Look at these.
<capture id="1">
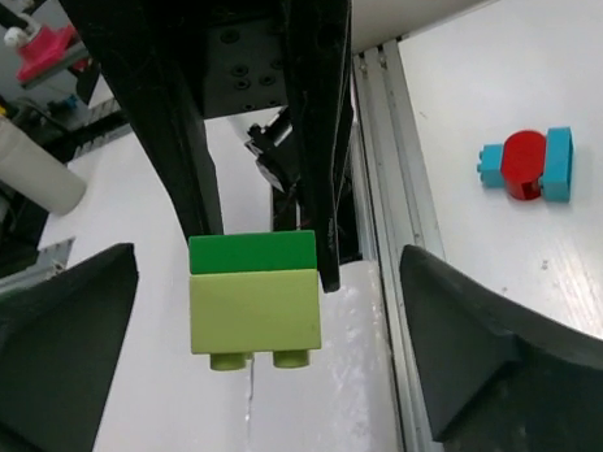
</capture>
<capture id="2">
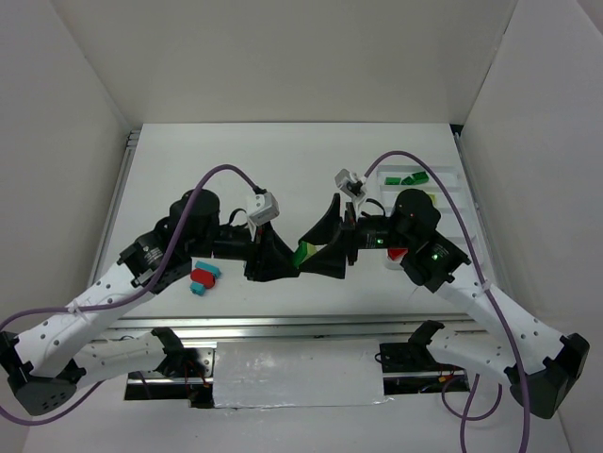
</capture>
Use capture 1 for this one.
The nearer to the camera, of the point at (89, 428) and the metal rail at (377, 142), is the point at (89, 428).
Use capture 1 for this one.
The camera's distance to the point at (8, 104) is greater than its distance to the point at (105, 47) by 236.0 centimeters.
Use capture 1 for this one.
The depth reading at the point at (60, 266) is 80.9 centimeters.
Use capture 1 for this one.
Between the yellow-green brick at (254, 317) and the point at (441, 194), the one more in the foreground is the yellow-green brick at (254, 317).
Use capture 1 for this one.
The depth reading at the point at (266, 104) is 20.3 centimeters.
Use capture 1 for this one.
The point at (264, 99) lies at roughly 20.0 centimeters from the camera.
